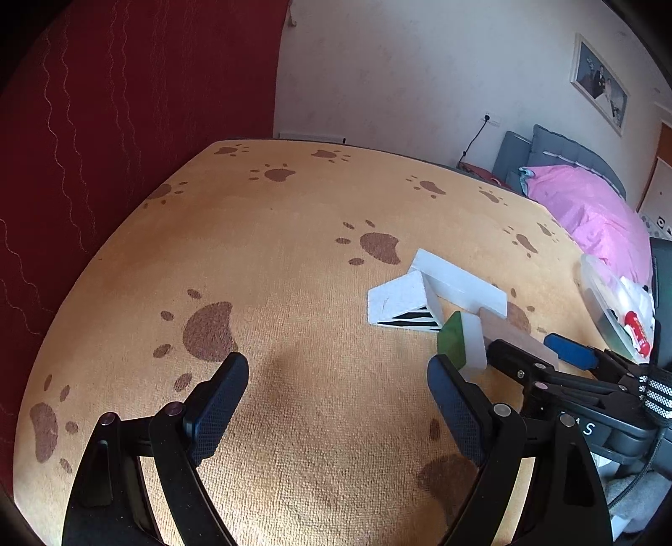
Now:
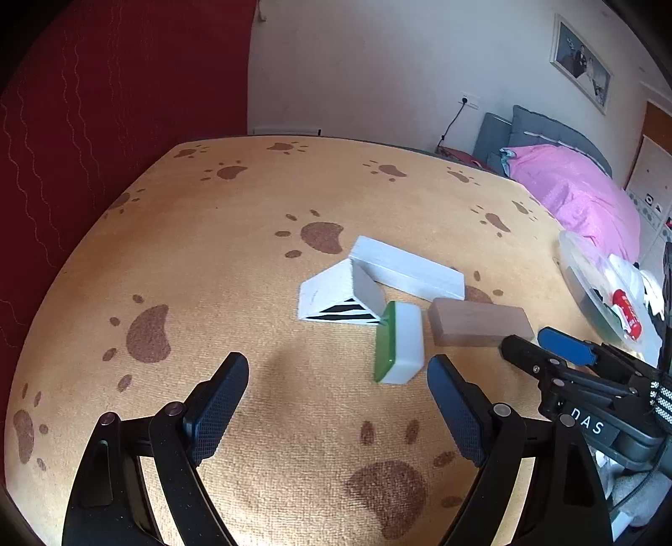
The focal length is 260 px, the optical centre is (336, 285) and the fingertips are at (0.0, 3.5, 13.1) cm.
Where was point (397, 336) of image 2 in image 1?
[465, 343]
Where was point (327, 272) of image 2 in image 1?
[396, 281]
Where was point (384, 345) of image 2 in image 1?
[452, 350]
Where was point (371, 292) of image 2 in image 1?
[434, 302]
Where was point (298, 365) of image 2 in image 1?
[373, 367]
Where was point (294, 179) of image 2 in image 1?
[344, 188]
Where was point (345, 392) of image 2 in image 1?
[415, 392]
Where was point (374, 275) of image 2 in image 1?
[434, 287]
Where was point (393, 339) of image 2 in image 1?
[462, 346]
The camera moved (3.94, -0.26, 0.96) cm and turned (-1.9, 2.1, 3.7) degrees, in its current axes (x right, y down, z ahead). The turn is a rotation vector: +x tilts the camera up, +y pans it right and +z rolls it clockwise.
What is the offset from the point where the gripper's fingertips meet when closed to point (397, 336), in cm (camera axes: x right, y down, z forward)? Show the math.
Match in image 1: (465, 343)
Lens distortion: too large to triangulate
Depth ≈ 12.7 cm
Right of the camera ≈ 3.1 cm
Down from the camera ≈ 2.6 cm
From the fingertips = (right, down, depth) - fingertips = (3.1, 2.6, 12.7) - (0.0, 3.5, 13.1) = (3.1, -0.9, -0.4) cm
Would closing now pinch that exact spot? maybe
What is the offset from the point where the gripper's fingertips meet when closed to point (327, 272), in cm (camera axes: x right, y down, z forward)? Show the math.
Match in image 1: (396, 281)
Lens distortion: small
Corrected for the turn = (396, 281) rotated by (1.9, -2.1, -3.7) degrees = (385, 269)
Parallax in x = 385 - 327 = 58 px
Pixels from centre = 385 - 336 = 49 px
Depth = (focal length × move right - pixels from centre × move ahead) / parallax = (260 × 3.94 - 49 × 0.96) / 58 = (1024.4 - 47.04) / 58 = 977.36 / 58 = 16.9 cm
Right of the camera = (x - centre x) × depth / focal length = (327 - 336) × 16.9 / 260 = -0.6 cm
Down from the camera = (y - centre y) × depth / focal length = (272 - 285) × 16.9 / 260 = -0.8 cm
From the fingertips = (right, down, depth) - fingertips = (-0.6, -0.8, 16.9) - (0.0, 3.5, 13.1) = (-0.6, -4.3, 3.8) cm
Would closing now pinch that exact spot? no
